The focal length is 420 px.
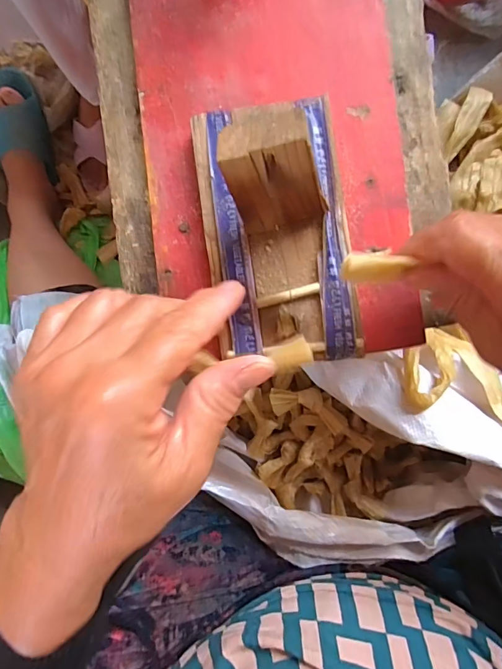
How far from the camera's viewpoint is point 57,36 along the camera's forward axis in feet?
1.495

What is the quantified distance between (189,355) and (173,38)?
242 millimetres

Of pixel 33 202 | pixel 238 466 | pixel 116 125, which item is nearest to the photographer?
pixel 116 125

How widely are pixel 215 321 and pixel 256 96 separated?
0.597 feet

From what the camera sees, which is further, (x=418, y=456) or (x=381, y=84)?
(x=418, y=456)

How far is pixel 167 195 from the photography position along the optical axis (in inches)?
11.19

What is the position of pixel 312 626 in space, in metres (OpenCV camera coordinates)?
(0.043, 0.205, 0.293)

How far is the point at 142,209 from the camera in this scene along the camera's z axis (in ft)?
0.978

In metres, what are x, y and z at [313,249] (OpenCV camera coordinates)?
(0.038, -0.052, 0.255)

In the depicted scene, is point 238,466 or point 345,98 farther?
point 238,466

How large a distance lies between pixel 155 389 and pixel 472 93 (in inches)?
21.70

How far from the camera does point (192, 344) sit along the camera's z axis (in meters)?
0.170

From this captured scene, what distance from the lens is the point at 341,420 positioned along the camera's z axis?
0.420 meters

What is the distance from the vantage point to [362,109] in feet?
0.889

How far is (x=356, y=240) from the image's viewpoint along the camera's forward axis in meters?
0.269

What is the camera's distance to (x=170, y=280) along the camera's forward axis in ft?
0.928

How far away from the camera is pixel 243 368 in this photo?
0.565 ft

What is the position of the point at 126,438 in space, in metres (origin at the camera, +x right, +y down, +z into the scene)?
(-0.045, 0.038, 0.152)

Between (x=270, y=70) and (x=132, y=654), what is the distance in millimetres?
457

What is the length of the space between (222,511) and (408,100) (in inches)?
14.71

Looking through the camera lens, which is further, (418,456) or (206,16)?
(418,456)

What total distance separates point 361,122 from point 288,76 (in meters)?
0.058

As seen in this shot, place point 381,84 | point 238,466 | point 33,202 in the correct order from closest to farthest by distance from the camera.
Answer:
point 381,84 < point 238,466 < point 33,202
